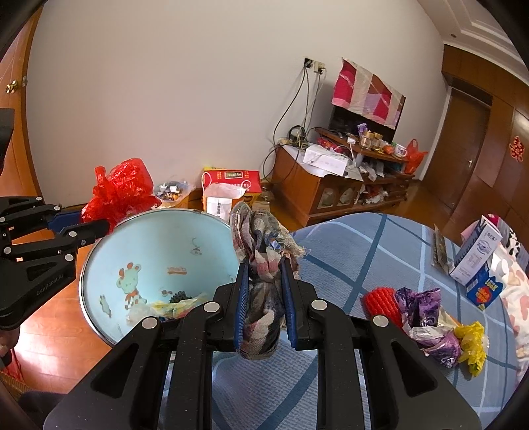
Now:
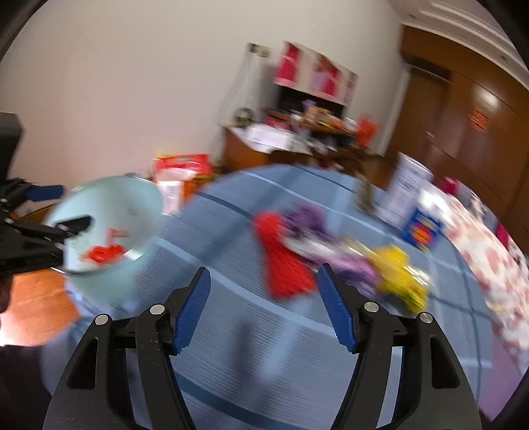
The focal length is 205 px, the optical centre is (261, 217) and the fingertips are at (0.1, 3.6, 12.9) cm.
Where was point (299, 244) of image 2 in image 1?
[412, 326]
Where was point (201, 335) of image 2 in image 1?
out of view
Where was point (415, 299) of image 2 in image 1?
[478, 365]
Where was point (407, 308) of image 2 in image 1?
[469, 371]
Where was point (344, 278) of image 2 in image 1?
[440, 356]
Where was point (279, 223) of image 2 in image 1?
[392, 302]
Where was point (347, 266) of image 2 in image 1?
[445, 346]
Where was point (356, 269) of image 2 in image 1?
[450, 347]
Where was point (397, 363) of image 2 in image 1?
out of view
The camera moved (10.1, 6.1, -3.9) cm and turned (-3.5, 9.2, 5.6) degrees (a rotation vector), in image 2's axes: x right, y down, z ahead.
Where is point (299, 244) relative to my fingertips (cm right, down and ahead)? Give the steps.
Match in image 1: (412, 326)
Lens distortion: too large to triangulate
Depth ≈ 20.4 cm
Right of the camera = (x − centre x) × depth / focal length = (299 − 261) × 20.4 / 205 = 3.8 cm
Down from the camera = (y − centre y) × depth / focal length = (244 − 217) × 20.4 / 205 = 2.7 cm
Offset = (right, down, depth) − fingertips = (3.8, 2.7, 20.4) − (0.1, 3.6, 12.9) = (3.7, -0.9, 7.5) cm
Between the fingers? no
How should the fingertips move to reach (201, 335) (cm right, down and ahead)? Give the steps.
Match in image 1: out of view, so can't triangulate
Depth ≈ 14.1 cm
Right of the camera ≈ -4.9 cm
Down from the camera ≈ 9.5 cm
Offset = (right, down, depth) − fingertips = (-4.9, 9.5, 14.1) − (0.1, 3.6, 12.9) = (-5.0, 5.9, 1.2) cm
Between the fingers? no
